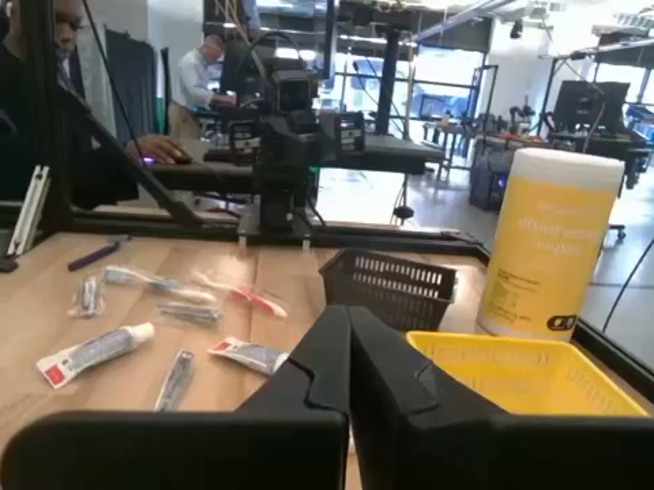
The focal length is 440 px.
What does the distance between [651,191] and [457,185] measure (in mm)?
1983

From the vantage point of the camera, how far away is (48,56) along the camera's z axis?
0.622m

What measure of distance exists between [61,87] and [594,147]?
4257 mm

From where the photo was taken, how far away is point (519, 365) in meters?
0.408

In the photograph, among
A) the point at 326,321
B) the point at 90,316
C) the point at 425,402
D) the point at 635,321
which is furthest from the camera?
the point at 635,321

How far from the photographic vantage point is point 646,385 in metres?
0.438

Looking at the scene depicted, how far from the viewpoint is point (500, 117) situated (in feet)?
14.565

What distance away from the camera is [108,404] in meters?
0.341

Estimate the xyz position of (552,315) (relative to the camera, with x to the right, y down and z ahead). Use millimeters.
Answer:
(246, 77, 489)

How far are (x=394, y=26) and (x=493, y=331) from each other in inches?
44.71

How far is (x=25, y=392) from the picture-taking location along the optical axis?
1.121ft

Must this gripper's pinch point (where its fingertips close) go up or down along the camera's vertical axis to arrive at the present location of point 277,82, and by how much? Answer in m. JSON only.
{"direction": "up", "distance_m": 0.233}

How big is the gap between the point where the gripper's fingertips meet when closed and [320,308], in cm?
44.0

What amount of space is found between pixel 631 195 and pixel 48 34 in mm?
5417

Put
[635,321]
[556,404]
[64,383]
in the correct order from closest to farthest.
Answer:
[64,383] < [556,404] < [635,321]

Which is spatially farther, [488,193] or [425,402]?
[488,193]

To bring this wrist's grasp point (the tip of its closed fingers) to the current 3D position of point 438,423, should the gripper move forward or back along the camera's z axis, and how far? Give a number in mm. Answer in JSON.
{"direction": "back", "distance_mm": 54}

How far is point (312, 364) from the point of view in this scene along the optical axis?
2.86 inches

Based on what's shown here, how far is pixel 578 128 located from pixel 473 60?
119.2 centimetres

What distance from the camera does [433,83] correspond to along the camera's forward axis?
14.438ft

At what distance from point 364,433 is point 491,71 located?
16.056ft

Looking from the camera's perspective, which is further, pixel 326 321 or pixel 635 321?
pixel 635 321

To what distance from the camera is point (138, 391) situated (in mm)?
361

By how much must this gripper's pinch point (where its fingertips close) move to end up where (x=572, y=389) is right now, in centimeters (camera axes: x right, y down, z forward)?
(20.4, 10.5, 27.3)

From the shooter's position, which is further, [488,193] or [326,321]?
[488,193]

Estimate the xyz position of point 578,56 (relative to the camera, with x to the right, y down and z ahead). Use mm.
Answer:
(2396, -1801, 4284)

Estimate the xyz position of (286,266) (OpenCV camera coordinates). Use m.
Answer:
(-0.061, 0.032, 0.668)
